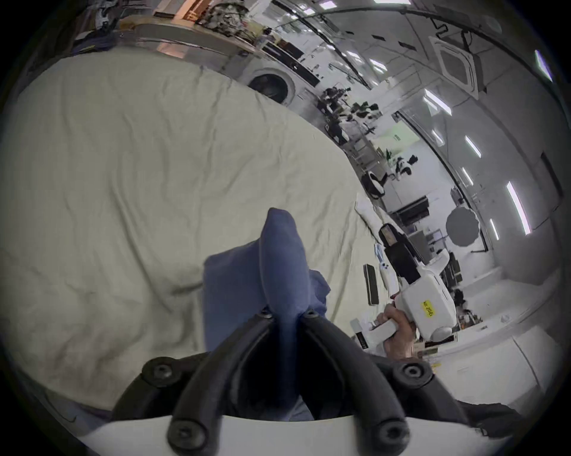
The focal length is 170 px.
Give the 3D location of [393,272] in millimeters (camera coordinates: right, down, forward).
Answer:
(538, 221, 722)

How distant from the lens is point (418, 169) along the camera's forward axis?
12.680 feet

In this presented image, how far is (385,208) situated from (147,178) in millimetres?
5326

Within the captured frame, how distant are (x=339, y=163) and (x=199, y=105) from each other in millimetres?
827

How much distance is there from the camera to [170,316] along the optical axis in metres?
0.17

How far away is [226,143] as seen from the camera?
0.38 m

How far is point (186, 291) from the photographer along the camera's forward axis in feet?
0.68

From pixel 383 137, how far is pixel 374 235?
528.2 cm

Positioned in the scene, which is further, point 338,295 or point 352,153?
point 352,153

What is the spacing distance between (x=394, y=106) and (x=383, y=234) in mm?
7649

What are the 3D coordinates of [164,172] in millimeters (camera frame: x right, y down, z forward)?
(-218, -100, 244)

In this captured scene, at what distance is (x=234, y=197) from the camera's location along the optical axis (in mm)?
337

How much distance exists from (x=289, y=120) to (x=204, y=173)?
2.138ft

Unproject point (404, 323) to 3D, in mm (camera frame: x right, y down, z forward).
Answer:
(207, 167, 218)

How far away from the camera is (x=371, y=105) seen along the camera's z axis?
3.23 metres

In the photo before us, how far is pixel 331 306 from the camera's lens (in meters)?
0.40

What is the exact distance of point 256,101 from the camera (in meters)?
0.61

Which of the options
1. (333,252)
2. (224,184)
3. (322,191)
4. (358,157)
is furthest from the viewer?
(358,157)

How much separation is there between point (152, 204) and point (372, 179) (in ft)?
14.46

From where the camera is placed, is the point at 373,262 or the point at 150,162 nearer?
the point at 150,162

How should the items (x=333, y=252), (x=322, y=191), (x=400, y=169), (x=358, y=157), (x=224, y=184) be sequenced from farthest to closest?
(x=358, y=157) > (x=400, y=169) > (x=322, y=191) > (x=333, y=252) > (x=224, y=184)

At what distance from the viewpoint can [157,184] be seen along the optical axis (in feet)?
0.75

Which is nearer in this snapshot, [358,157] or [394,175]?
[394,175]
